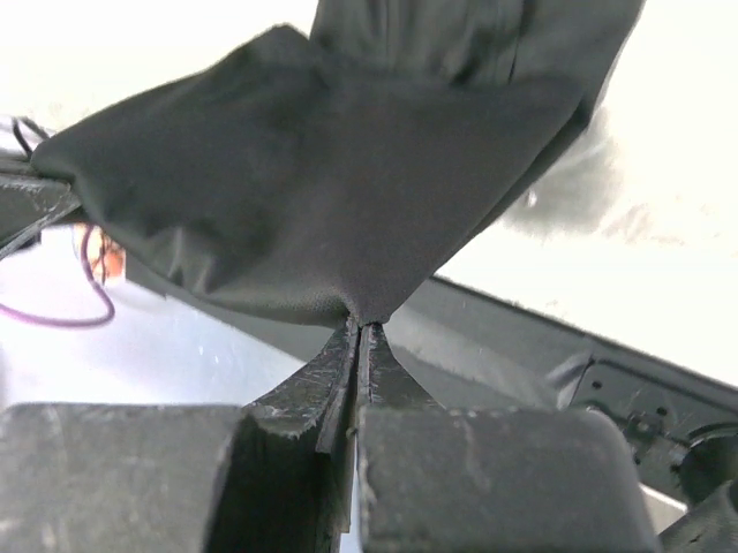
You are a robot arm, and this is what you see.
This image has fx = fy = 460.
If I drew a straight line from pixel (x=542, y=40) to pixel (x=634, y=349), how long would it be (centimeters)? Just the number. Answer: 20.6
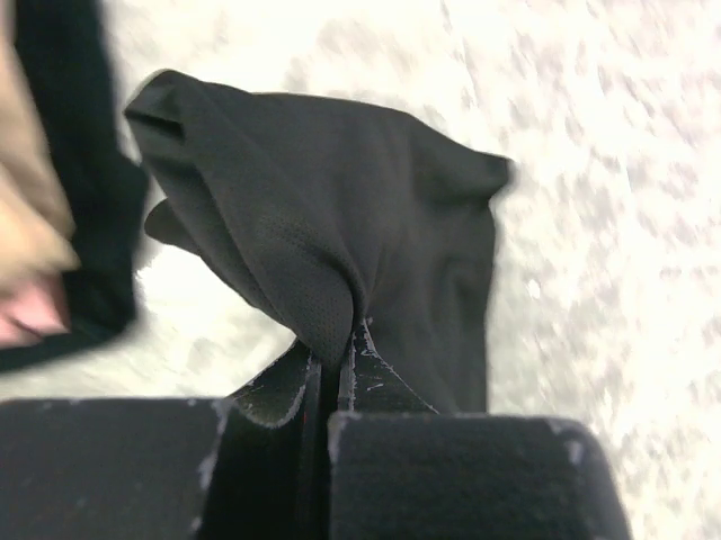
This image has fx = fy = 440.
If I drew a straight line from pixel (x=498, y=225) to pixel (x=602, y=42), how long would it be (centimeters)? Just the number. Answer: 15.8
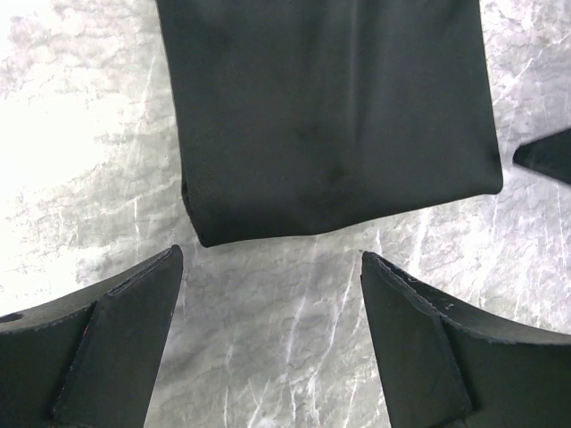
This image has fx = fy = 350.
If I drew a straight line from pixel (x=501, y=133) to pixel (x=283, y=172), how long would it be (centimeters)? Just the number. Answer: 19.8
